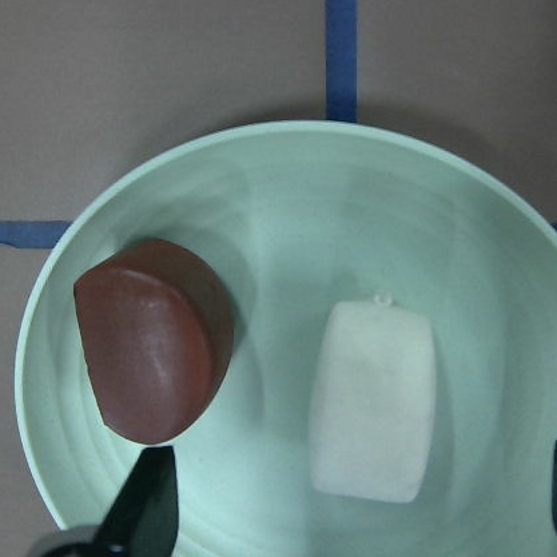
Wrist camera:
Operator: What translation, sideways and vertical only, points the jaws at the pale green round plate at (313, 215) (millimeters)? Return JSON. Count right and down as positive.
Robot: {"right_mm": -13, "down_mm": -60}
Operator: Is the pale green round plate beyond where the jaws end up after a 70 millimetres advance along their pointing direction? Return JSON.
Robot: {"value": false}
